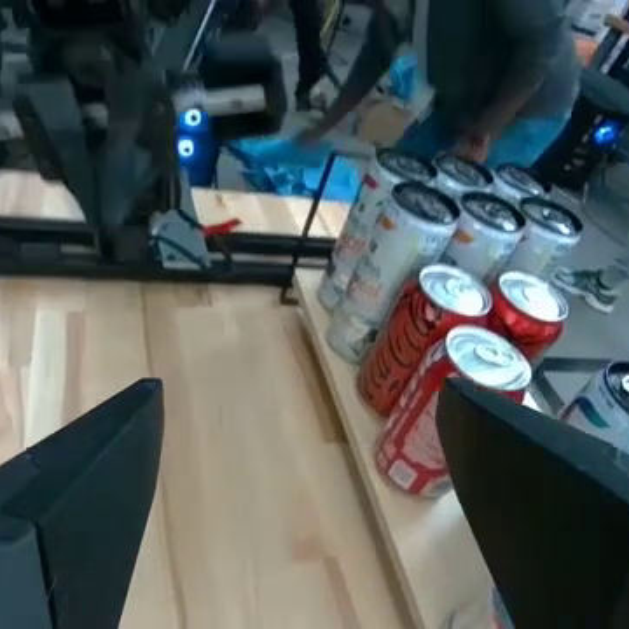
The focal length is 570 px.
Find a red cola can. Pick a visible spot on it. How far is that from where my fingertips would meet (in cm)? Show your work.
Where the fingertips would meet: at (315, 407), depth: about 10.9 cm
Red cola can: at (444, 303), depth: about 39.1 cm
Ahead = object depth - fingertip depth = 39.1 - 10.9 = 28.2 cm
Right of the fingertips: about 11.7 cm
Down from the fingertips: about -2.4 cm
Total distance = sqrt(ahead^2 + right^2 + down^2) = sqrt(28.2^2 + 11.7^2 + (-2.4)^2) = 30.6 cm
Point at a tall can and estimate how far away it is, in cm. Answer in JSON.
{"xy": [413, 228], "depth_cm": 41.4}
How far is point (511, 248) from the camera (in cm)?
43.8
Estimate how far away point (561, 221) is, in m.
0.464
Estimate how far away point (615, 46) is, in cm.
323.8
